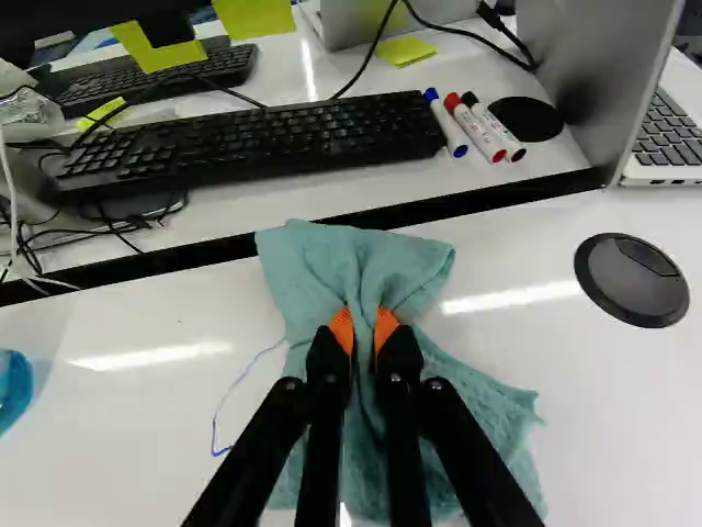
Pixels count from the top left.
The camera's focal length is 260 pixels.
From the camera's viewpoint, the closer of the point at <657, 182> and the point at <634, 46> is the point at <634, 46>.
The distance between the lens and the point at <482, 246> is 9.6 inches.
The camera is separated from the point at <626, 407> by 6.8 inches.
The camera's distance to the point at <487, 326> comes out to 8.2 inches.
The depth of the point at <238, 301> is 9.3 inches.
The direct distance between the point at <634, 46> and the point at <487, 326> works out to 8.7 inches.
